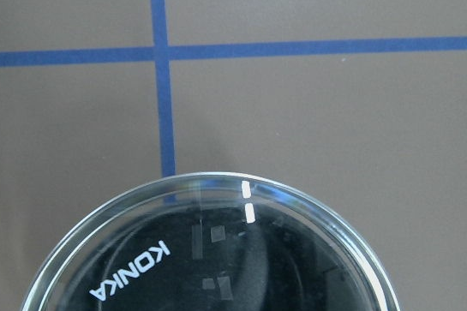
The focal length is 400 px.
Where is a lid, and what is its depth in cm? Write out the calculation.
Position in the image: (125, 273)
Edge pixels: (34, 281), (387, 281)
Apparent size = 387 - 34 = 353 px
Real size: about 18.7 cm
Depth = focal length * real size / apparent size = 400 * 18.7 / 353 = 21.2 cm
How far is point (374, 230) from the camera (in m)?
0.305
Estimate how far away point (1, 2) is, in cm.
27.9
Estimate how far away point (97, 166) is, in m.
0.289
